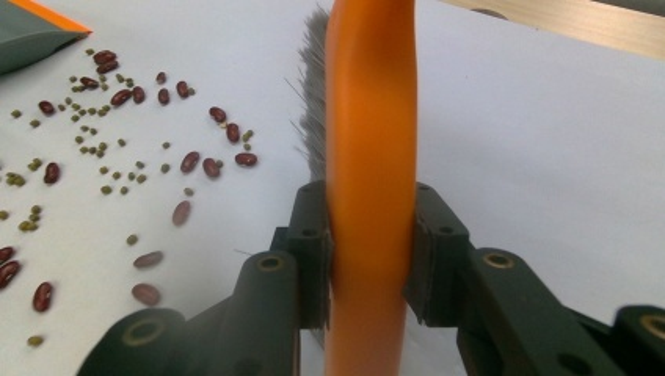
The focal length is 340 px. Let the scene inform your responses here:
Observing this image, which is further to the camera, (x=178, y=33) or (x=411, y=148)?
(x=178, y=33)

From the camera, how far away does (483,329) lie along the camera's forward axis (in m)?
0.06

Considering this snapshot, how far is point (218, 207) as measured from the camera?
0.665ft

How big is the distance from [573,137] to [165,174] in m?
0.26

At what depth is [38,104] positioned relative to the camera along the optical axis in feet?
0.86

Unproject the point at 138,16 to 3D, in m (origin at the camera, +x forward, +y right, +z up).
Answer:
(0.321, -0.183, 0.162)

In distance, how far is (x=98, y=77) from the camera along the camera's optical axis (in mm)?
276

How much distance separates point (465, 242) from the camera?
0.07 metres

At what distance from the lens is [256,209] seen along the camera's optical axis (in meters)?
0.20

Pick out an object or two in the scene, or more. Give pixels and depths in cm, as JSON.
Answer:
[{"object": "brush", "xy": [372, 157], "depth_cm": 8.2}]

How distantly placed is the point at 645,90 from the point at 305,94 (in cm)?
23.7

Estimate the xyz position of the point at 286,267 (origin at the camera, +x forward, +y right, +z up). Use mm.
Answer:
(69, -9, -16)

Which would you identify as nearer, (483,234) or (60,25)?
(483,234)

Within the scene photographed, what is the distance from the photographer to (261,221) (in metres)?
0.20

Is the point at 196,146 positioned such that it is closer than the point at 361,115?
No

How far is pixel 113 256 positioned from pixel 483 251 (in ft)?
0.64

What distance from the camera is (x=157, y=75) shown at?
0.873 ft

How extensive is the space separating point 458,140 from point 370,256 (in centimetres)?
16.0
